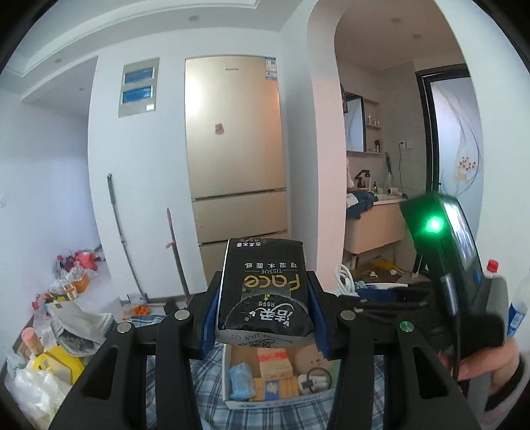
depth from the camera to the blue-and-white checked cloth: 10.5 in
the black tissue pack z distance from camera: 3.7 in
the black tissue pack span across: 1.7 in
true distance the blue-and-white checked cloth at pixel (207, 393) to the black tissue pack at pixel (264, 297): 13.6 in
